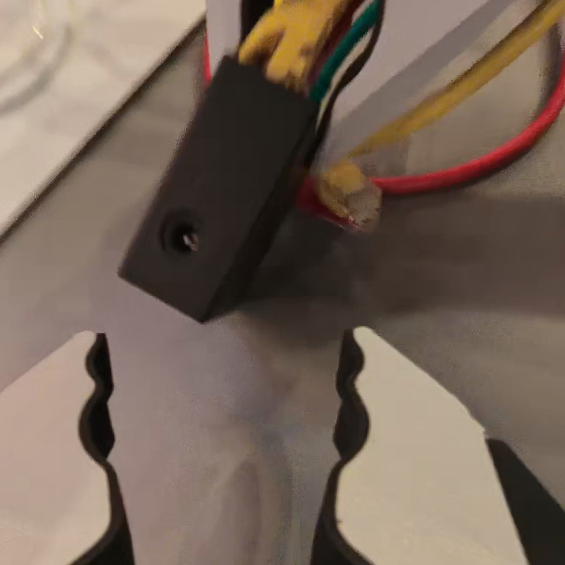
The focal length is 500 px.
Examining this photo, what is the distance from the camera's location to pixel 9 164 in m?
0.237

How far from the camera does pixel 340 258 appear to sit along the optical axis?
20.1 centimetres

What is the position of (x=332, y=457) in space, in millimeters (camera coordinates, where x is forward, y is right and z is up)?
(170, 17, -63)

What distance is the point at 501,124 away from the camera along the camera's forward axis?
0.215 metres

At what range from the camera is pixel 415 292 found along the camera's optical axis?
0.629 ft

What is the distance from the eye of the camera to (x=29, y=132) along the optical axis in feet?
0.796

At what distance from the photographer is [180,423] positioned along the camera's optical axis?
18.1 centimetres

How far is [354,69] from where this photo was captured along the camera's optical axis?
0.127m

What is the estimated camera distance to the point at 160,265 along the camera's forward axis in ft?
0.368

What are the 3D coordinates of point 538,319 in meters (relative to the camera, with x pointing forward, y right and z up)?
(0.182, 0.087, -0.015)

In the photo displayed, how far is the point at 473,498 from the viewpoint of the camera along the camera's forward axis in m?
0.076
